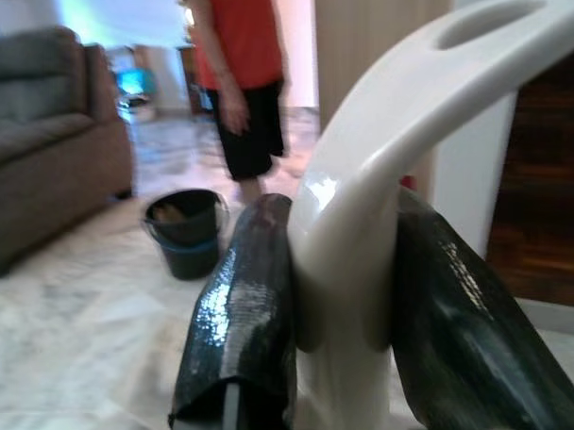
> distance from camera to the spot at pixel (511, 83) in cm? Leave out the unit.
8.7
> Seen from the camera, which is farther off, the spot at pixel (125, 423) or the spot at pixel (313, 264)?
spot at pixel (125, 423)
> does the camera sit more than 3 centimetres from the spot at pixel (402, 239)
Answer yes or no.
Yes
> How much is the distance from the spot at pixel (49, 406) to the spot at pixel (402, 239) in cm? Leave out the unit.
123.7
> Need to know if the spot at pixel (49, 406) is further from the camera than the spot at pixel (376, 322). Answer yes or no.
Yes
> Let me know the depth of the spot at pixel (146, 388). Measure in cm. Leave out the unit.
102.3
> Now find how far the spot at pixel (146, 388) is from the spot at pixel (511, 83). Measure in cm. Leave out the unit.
114.3
